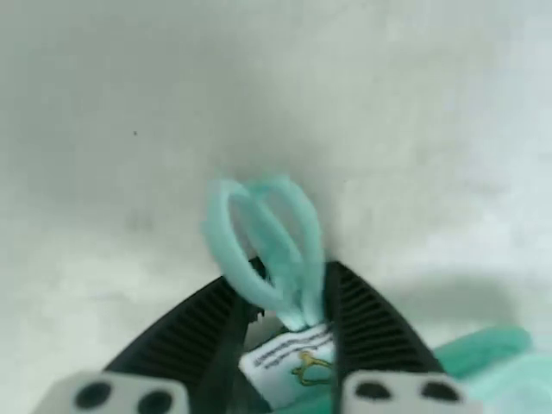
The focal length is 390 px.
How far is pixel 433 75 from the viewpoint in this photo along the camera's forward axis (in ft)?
0.370

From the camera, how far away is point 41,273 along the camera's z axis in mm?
129

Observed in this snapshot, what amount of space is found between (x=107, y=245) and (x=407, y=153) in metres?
0.100

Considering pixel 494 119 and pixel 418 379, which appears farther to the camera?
pixel 494 119

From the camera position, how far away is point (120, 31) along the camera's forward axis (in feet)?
0.345

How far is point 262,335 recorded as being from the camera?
0.127 meters

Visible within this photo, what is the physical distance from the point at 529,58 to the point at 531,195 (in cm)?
4.3

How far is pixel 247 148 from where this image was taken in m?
0.118

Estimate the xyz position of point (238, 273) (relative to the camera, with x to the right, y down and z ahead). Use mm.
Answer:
(-13, 20, 113)

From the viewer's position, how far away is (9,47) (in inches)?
4.12

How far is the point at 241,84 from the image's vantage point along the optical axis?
0.112m

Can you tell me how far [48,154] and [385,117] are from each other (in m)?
0.101

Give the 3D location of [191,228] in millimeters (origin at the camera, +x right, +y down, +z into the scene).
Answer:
(-30, 7, 126)

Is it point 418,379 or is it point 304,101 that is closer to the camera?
point 418,379

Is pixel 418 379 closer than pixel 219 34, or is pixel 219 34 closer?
pixel 418 379

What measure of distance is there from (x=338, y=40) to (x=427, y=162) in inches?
1.81

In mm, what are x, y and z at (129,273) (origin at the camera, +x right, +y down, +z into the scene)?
(-52, 22, 131)

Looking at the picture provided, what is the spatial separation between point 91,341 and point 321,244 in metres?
0.090

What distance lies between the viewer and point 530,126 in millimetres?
119

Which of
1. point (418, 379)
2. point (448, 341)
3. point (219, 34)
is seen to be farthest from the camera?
point (448, 341)

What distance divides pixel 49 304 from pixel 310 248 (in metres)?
0.091

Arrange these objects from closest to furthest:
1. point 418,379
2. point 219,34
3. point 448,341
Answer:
point 418,379, point 219,34, point 448,341

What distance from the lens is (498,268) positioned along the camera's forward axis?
13.6 centimetres
